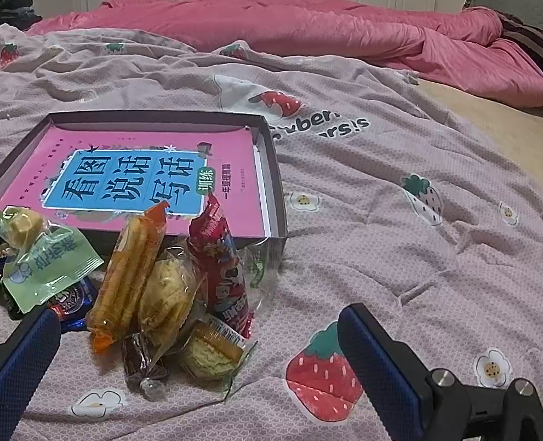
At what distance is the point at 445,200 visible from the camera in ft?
1.176

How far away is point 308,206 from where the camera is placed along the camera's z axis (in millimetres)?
345

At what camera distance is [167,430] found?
162mm

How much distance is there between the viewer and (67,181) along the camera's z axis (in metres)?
0.321

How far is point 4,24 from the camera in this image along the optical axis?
21.09 inches

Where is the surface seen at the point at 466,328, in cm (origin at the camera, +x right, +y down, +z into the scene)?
(16.6, 8.8, 23.6)

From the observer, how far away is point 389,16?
1.168 metres

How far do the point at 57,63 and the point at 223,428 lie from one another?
2.277 ft

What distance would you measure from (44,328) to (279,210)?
23.8 centimetres

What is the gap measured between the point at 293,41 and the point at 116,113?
53.0cm

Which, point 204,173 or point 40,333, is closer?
point 40,333

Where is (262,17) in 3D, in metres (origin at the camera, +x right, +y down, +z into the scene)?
(0.000, -0.517, 0.754)

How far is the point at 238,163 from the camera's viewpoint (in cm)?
38.2

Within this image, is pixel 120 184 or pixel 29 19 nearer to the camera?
pixel 120 184

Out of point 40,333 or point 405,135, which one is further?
point 405,135

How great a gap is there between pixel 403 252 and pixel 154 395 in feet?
0.767

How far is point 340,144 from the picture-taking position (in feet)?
1.319

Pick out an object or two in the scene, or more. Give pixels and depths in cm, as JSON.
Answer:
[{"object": "wrinkled strawberry-print quilt", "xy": [424, 244], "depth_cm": 30.3}, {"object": "orange rice-cracker pack", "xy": [129, 271], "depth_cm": 19.7}, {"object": "red stick pack", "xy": [222, 260], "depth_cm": 19.2}, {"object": "pink duvet", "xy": [315, 30], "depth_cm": 76.5}, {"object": "green packet", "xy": [46, 260], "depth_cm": 20.2}, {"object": "shallow dark box", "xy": [274, 178], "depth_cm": 34.0}]
